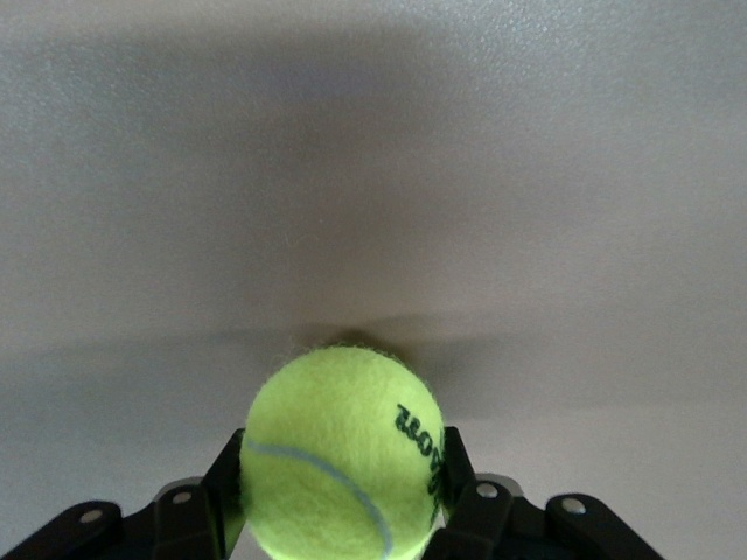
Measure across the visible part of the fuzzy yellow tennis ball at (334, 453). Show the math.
Physical size ≈ 5.7 cm
Opposite edges: (241, 453), (441, 453)
Size in pixels = 441 − 241 = 200 px
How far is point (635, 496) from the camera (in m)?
0.19
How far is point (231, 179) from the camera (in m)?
0.14
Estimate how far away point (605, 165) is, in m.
0.13
